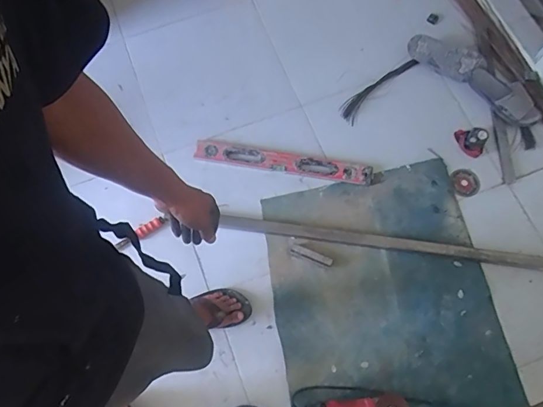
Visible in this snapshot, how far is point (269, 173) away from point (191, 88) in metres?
0.467

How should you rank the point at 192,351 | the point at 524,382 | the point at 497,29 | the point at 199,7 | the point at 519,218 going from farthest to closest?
1. the point at 199,7
2. the point at 497,29
3. the point at 519,218
4. the point at 524,382
5. the point at 192,351

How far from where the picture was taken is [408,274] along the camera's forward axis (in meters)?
1.365

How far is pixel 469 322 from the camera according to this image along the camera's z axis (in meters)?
1.331

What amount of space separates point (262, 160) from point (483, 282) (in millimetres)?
775

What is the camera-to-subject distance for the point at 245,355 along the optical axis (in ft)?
4.263

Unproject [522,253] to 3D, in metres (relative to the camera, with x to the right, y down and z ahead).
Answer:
(0.763, 0.152, 1.384)

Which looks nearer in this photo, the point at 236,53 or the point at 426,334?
the point at 426,334

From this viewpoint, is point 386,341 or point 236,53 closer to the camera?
point 386,341

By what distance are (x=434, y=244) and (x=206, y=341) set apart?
81.7 cm

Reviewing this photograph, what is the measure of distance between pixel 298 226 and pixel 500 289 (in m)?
0.626

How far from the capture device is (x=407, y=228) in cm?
140.8

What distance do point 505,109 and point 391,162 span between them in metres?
0.397

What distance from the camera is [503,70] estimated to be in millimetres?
1535

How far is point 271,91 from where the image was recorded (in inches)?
62.90

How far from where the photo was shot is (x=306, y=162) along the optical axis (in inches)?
57.47

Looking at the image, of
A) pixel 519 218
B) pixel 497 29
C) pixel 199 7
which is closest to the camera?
pixel 519 218

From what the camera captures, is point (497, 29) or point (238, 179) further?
point (497, 29)

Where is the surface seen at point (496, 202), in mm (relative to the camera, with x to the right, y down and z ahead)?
(738, -5, 1488)

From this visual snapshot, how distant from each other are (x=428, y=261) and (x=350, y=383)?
43.2 cm

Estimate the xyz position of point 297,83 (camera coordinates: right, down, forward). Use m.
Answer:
(0.090, -0.426, 1.591)

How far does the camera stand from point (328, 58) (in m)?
1.708

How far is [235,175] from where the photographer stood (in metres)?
1.462
